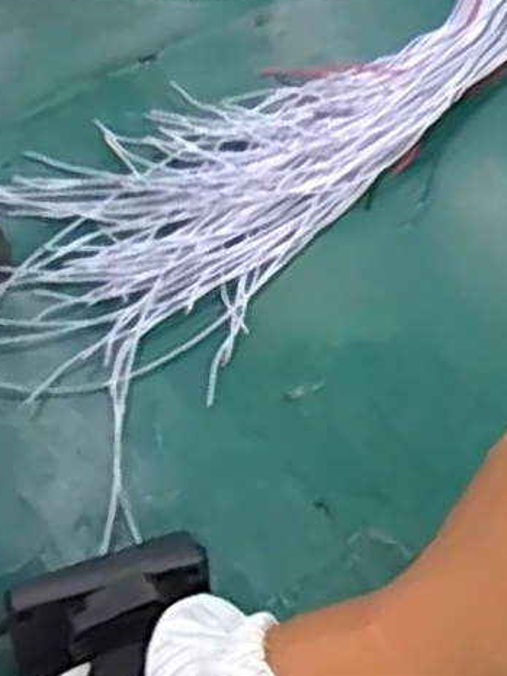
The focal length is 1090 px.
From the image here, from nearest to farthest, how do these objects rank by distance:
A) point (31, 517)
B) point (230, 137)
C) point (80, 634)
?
point (80, 634) < point (31, 517) < point (230, 137)

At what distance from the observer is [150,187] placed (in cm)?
54.7

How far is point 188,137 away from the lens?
56.7 cm

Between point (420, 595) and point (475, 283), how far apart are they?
0.667ft

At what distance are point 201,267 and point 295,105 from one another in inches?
4.56

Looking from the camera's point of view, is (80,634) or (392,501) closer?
(80,634)

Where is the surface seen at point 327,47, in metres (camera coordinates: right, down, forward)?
(0.042, -0.165, 0.606)

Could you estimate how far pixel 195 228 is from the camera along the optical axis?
1.725 feet

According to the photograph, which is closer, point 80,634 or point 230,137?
point 80,634

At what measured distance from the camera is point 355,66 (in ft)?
1.943

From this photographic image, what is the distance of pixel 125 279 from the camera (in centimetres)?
51.3

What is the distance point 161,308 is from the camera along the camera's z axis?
504 millimetres

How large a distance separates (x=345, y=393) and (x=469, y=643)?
6.46 inches

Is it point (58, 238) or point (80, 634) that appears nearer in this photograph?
point (80, 634)

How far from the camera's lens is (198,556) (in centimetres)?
40.1

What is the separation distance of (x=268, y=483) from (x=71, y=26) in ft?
1.016

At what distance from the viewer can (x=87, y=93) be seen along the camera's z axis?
589 mm

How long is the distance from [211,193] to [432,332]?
129mm

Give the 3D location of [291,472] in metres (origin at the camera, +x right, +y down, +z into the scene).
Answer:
(0.016, 0.056, 0.463)

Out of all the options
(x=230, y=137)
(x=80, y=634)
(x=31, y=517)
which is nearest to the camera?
(x=80, y=634)

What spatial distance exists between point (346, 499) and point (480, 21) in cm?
29.5

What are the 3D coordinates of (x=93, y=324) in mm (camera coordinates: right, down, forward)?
(-71, -7, 502)

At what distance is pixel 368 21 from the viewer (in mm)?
628
